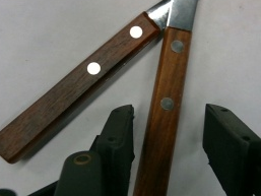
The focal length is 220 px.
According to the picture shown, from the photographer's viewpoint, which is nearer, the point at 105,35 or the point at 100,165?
the point at 100,165

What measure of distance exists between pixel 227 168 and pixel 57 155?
0.083m

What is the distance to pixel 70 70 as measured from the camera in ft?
0.390

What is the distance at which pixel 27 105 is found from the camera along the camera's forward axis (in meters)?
0.119

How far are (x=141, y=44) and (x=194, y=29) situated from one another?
31 mm

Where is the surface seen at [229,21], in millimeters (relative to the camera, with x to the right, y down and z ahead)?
(52, -41, 114)

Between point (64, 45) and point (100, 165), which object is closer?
point (100, 165)

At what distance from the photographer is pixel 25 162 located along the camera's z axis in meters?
0.116

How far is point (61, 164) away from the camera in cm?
11.5

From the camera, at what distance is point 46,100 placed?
0.110 meters

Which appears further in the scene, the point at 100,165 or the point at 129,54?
the point at 129,54

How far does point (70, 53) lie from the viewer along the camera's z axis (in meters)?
0.119

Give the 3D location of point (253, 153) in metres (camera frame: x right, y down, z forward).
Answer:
(0.038, 0.017, 0.064)

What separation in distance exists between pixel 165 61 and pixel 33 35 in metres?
0.071

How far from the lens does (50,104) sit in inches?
4.34

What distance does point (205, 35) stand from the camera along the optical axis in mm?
114
